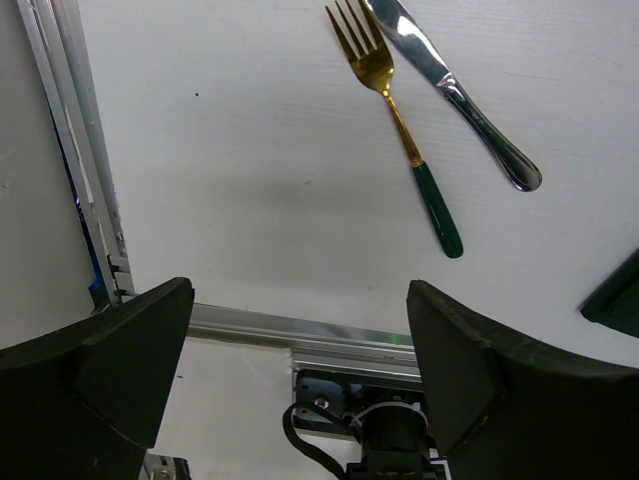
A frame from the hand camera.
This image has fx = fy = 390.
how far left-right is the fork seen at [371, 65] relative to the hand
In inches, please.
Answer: Right 1.6 in.
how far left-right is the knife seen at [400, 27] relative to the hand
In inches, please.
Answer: Right 2.2 in.
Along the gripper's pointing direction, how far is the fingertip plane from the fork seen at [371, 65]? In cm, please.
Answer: 15.3 cm.
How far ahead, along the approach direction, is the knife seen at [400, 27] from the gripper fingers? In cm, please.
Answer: 16.0 cm.
